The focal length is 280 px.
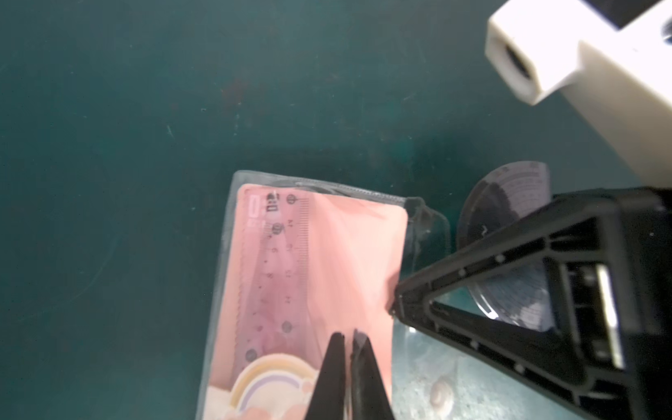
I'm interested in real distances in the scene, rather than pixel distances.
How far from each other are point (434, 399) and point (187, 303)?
5.39 inches

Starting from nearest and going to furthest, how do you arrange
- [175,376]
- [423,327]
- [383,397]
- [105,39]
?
[383,397]
[423,327]
[175,376]
[105,39]

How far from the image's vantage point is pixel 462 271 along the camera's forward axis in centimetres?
10.5

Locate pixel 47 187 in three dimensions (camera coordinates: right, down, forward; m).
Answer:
(-0.155, -0.011, 0.154)

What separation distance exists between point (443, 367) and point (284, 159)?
0.450ft

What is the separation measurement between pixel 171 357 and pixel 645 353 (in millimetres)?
181

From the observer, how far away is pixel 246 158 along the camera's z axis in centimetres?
15.8

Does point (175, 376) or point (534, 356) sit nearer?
point (534, 356)

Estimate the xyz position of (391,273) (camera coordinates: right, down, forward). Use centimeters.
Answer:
(2.2, 2.4, 11.0)

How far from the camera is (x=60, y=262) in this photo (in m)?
0.150

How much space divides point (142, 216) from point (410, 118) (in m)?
0.160

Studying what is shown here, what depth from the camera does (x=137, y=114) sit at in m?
0.160

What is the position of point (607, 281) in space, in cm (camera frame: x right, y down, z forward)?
(7.2, 1.8, 7.0)

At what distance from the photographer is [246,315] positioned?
11.3 centimetres

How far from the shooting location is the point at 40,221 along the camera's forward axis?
0.500ft

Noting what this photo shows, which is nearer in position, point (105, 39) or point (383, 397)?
point (383, 397)

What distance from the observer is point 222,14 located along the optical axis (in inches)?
6.68

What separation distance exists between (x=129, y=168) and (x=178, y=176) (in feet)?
0.089

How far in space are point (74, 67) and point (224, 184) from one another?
4.36 inches

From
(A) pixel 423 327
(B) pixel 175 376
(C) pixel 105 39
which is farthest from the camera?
(C) pixel 105 39

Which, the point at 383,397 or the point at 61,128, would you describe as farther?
the point at 61,128

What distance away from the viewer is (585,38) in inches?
2.52

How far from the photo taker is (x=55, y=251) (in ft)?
0.494
